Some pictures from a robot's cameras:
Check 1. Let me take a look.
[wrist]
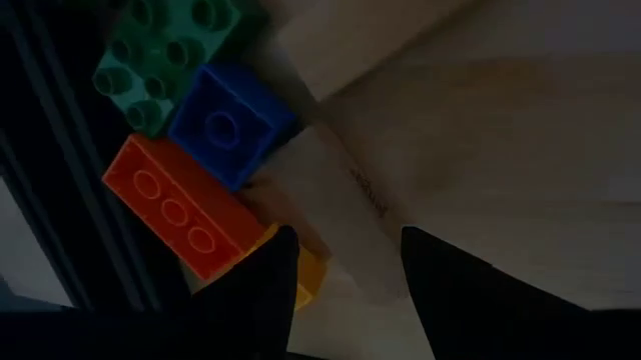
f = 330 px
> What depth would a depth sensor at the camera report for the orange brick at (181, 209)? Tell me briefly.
Depth: 0.133 m.
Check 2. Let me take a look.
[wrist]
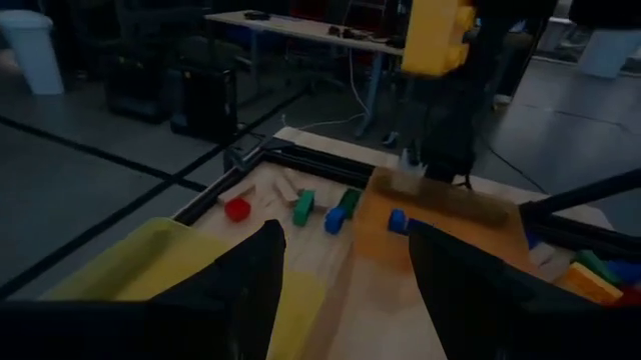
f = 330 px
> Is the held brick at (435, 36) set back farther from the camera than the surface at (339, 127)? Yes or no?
no
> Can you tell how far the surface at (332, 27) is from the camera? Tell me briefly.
I'd estimate 3.064 m.
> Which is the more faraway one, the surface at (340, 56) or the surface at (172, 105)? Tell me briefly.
It's the surface at (340, 56).
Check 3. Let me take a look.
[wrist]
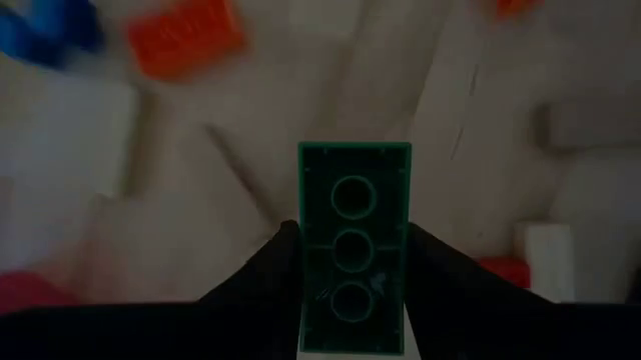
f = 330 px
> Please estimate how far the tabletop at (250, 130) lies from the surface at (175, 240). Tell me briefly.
Roughly 0.092 m in a straight line.
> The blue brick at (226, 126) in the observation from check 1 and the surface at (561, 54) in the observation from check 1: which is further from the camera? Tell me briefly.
The blue brick at (226, 126) in the observation from check 1 is further.
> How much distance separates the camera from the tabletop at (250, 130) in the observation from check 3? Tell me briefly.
Looks like 0.210 m.
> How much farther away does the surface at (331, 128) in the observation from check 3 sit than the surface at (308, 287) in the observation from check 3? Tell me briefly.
0.109 m more distance.
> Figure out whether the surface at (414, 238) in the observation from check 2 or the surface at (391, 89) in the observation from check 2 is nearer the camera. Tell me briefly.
The surface at (414, 238) in the observation from check 2 is in front.
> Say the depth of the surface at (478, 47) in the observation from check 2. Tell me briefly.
It's about 0.520 m away.
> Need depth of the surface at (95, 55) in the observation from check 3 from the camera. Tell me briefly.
I'd estimate 0.222 m.
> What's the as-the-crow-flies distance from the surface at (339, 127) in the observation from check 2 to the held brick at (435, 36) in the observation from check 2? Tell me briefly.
My estimate is 2.850 m.
